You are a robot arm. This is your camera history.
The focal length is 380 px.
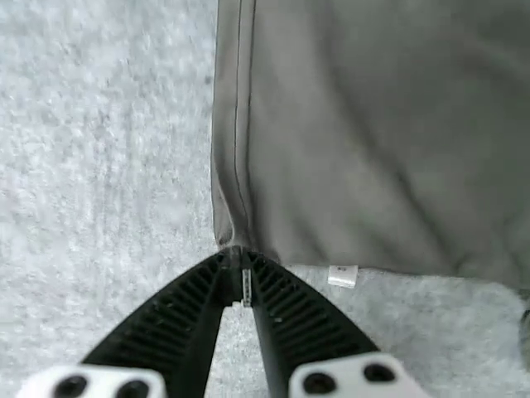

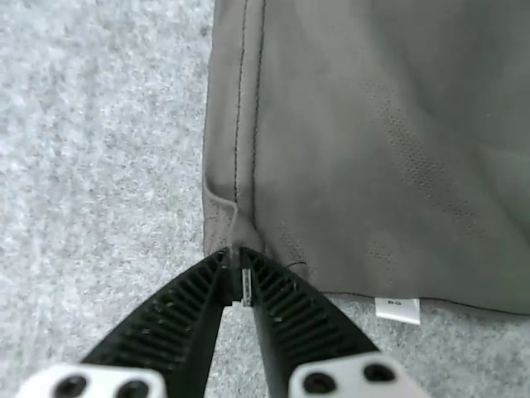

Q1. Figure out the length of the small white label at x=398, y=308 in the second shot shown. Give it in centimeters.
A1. 1.7

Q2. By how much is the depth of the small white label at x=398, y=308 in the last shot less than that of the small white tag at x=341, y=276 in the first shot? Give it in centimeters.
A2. 7.6

